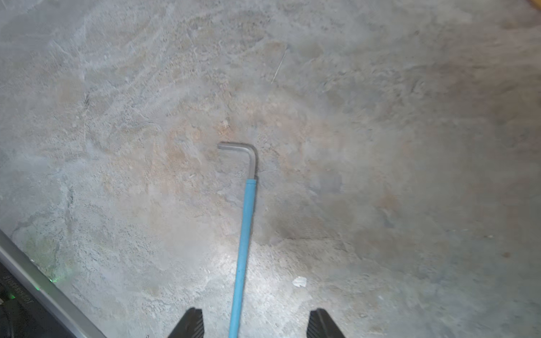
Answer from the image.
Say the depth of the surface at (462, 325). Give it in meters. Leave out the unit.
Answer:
0.150
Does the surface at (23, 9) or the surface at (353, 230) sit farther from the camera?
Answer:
surface at (23, 9)
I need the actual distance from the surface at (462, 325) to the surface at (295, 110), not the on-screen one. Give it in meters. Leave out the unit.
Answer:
0.162
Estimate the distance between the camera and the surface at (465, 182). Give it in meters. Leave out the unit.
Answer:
0.154
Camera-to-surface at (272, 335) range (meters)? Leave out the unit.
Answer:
0.166
